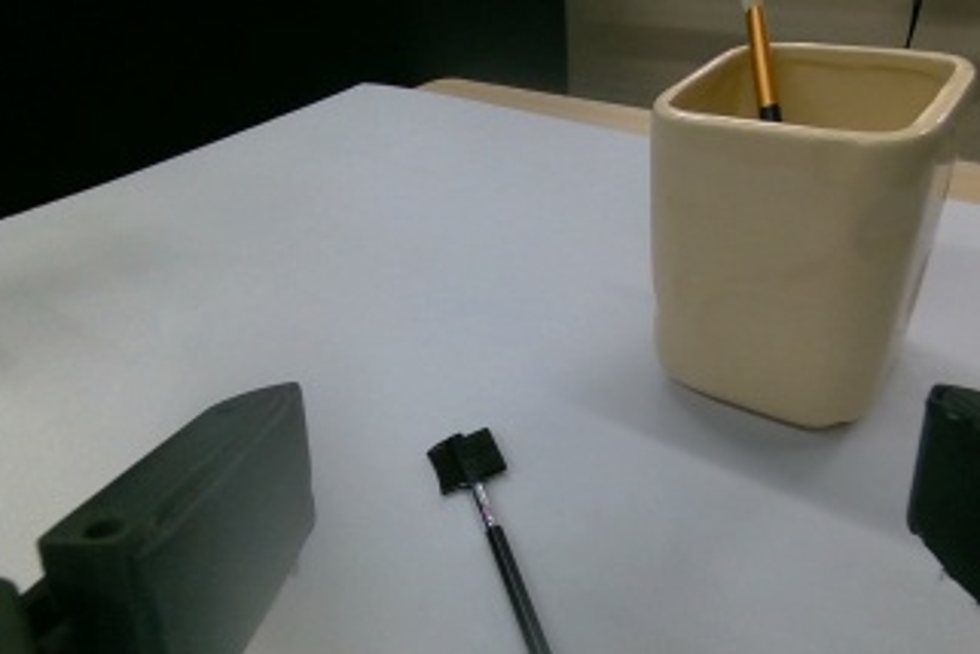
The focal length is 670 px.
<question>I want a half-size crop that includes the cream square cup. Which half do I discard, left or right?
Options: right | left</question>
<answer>left</answer>
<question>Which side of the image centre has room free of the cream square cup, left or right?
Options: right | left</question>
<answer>left</answer>
